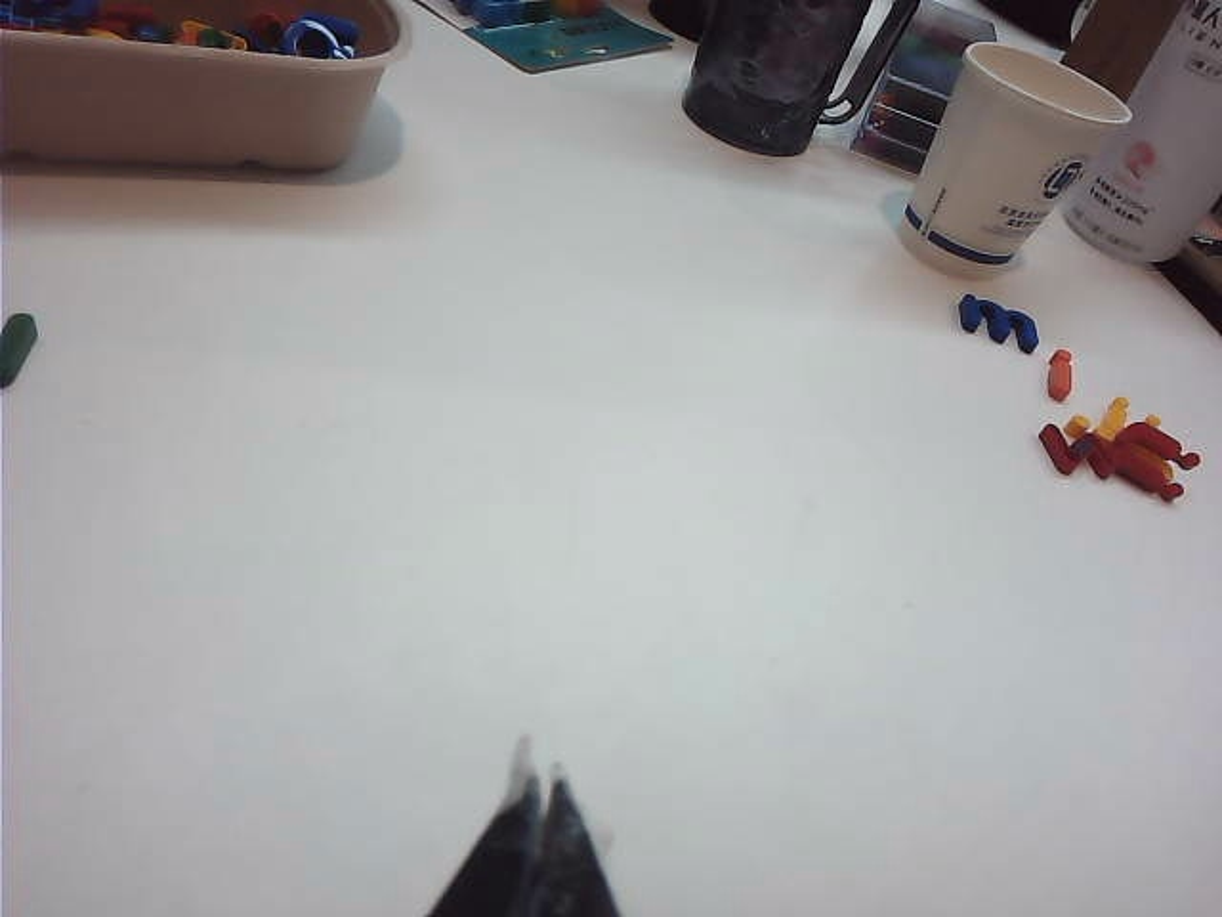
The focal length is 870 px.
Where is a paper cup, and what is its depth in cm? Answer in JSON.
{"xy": [1024, 123], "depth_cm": 35.6}
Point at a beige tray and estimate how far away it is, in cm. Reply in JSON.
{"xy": [100, 100], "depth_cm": 27.1}
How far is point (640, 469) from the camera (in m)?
0.262
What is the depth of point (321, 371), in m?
0.255
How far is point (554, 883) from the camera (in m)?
0.079
